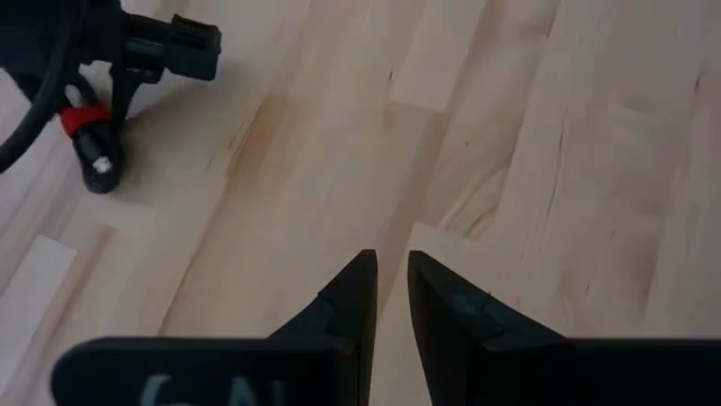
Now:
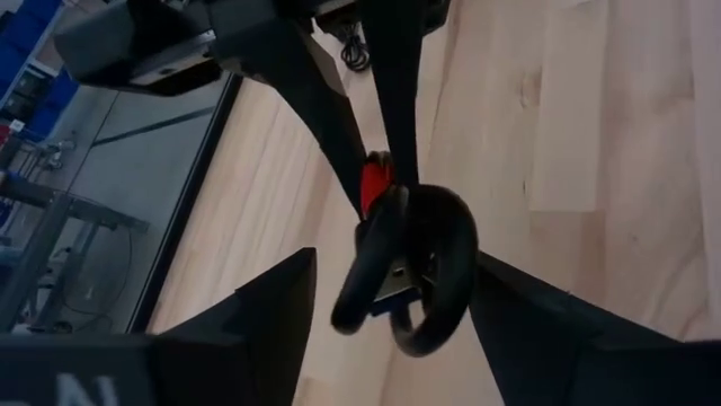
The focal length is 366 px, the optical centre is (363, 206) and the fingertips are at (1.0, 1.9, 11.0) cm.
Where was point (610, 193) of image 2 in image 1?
[458, 100]
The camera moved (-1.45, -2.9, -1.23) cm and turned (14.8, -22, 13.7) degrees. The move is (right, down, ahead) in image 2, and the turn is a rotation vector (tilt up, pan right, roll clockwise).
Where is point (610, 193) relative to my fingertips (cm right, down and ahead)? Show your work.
In image 1: (458, 100)
Lens distortion: small
Corrected for the turn = (458, 100) rotated by (-14.8, 22, -13.7) degrees = (600, 148)
Disparity in y = 148 − 193 = -45 px
Pixels from centre = 148 − 206 = -58 px
Depth = (focal length × move down − pixels from centre × move ahead) / disparity = (366 × (-2.9) − (-58) × (-1.23)) / (-45) = (-1061.4 − 71.34) / (-45) = -1132.74 / (-45) = 25.2 cm
Right of the camera ≈ 17.2 cm
Down from the camera ≈ -0.9 cm
From the fingertips = (right, down, depth) − fingertips = (17.2, -0.9, 25.2) − (1.0, 1.9, 11.0) = (16.2, -2.8, 14.2) cm
Between the fingers? no
